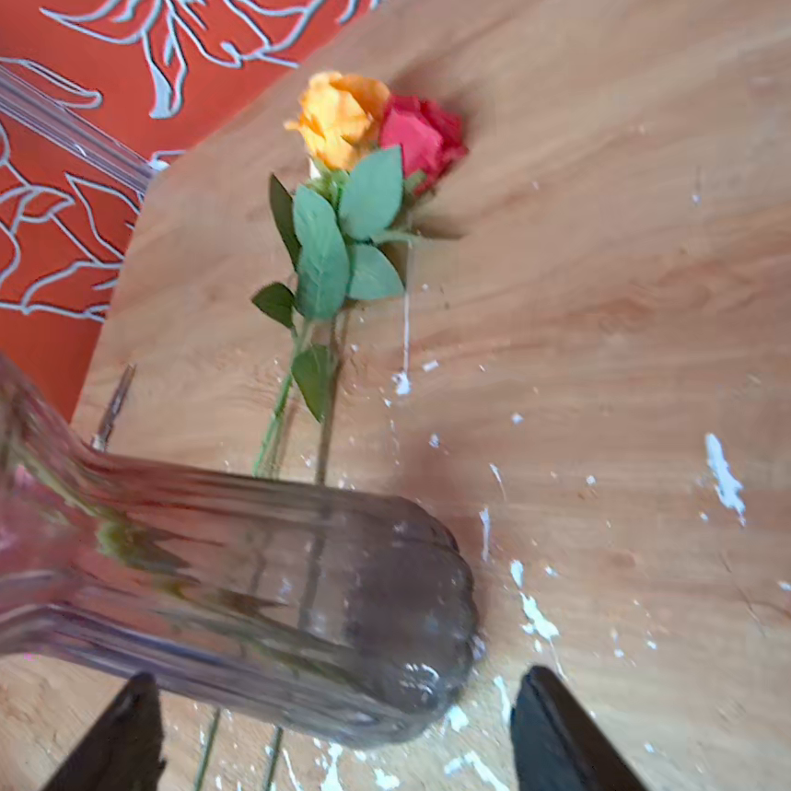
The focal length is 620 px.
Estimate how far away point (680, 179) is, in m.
0.282
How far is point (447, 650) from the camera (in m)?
0.257
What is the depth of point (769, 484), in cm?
21.4
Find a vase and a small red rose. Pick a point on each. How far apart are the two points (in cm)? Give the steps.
Vase: at (285, 600), depth ≈ 21.8 cm
Small red rose: at (421, 128), depth ≈ 37.6 cm
Offset in the image plane ≈ 21.8 cm
Depth offset = 37.6 - 21.8 = 15.8 cm
Distance = √(offset in the image plane² + depth offset²) = √(21.8² + 15.8²) = 26.9 cm
